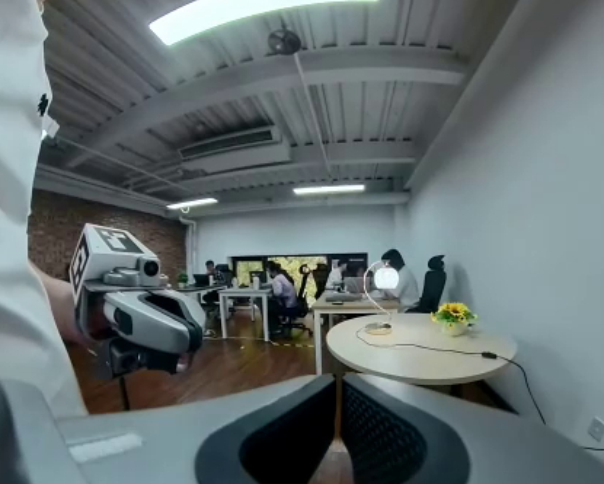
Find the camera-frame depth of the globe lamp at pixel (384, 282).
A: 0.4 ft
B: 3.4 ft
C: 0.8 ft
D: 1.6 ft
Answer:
B
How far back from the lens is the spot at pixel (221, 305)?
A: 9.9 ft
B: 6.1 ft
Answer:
A
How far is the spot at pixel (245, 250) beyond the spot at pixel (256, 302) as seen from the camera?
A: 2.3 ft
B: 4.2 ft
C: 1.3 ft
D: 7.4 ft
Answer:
B
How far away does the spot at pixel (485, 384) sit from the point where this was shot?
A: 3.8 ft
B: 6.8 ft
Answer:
A
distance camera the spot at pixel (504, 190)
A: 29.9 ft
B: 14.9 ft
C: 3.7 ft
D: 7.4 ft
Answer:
C
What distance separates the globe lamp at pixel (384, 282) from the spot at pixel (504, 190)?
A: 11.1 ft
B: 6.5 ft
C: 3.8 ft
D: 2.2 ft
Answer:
C
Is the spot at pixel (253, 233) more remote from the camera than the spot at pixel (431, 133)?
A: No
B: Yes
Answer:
B
